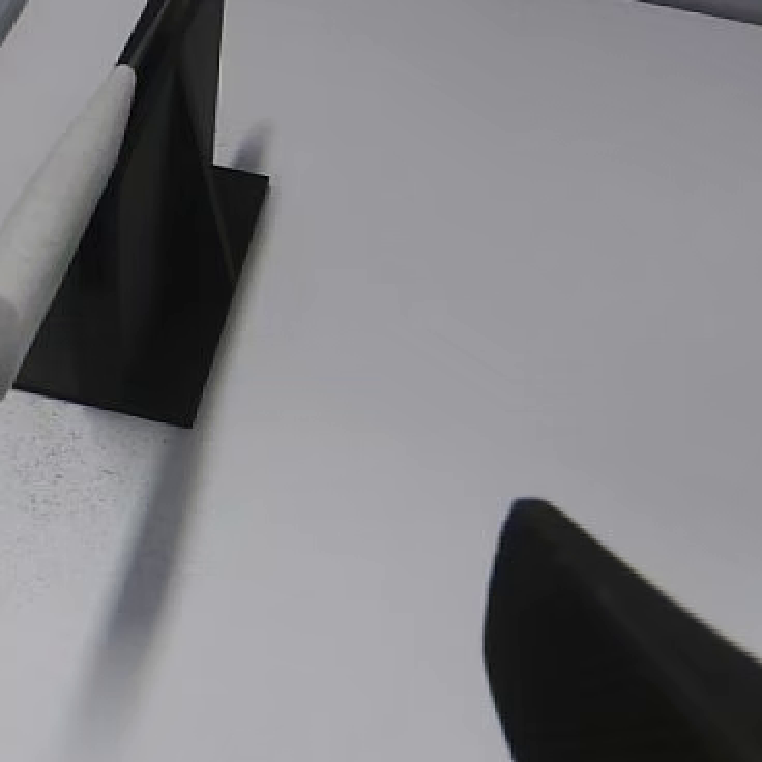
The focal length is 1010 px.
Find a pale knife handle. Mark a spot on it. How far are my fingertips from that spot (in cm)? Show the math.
Where the fingertips would meet: at (242, 589), depth ≈ 12.1 cm
Pale knife handle: at (7, 301), depth ≈ 25.1 cm
Ahead = object depth - fingertip depth = 25.1 - 12.1 = 13.0 cm
Right of the fingertips ≈ -5.9 cm
Down from the fingertips ≈ -4.4 cm
Distance = √(ahead² + right² + down²) = √(13.0² + (-5.9)² + (-4.4)²) = 14.9 cm
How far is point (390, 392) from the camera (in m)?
0.431
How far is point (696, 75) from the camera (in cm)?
59.2
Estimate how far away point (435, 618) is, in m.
0.370
